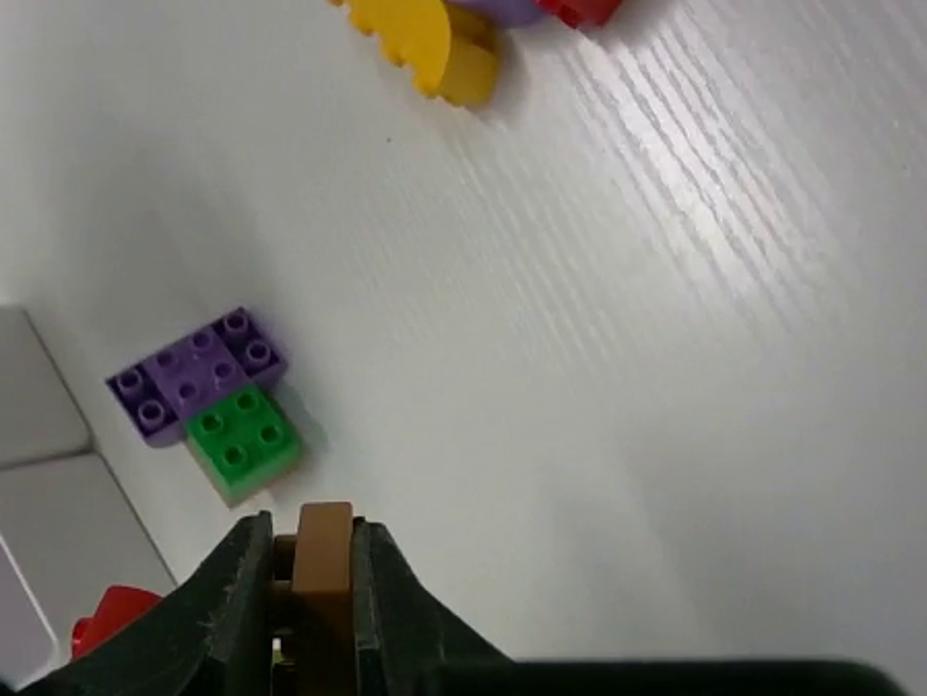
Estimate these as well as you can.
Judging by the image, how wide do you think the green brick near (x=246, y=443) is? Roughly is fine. 4 centimetres
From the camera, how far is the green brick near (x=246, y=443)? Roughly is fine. 30 centimetres
